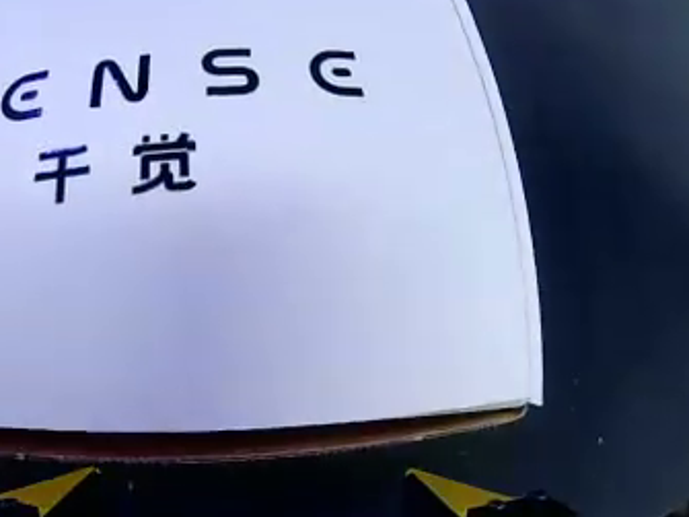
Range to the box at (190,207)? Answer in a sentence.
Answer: The box at (190,207) lies at roughly 8.8 centimeters from the camera.
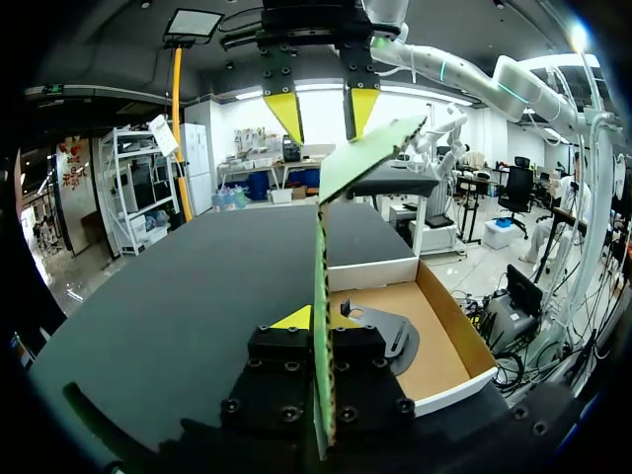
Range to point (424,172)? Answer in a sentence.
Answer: Point (424,172) lies at roughly 181.2 centimeters from the camera.
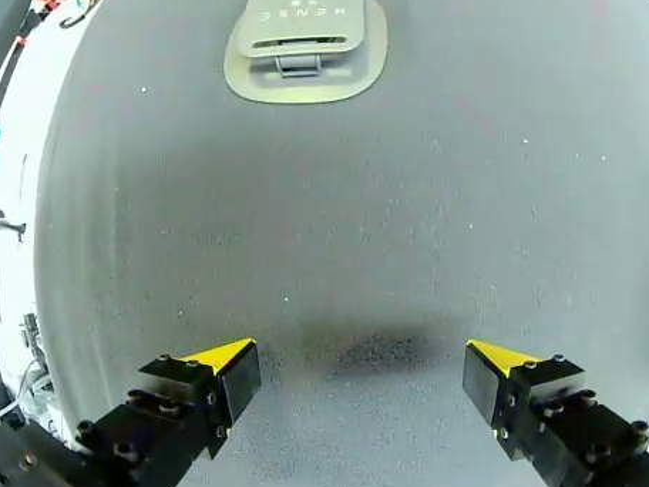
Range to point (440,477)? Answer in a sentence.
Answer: Point (440,477) lies at roughly 11.6 centimeters from the camera.
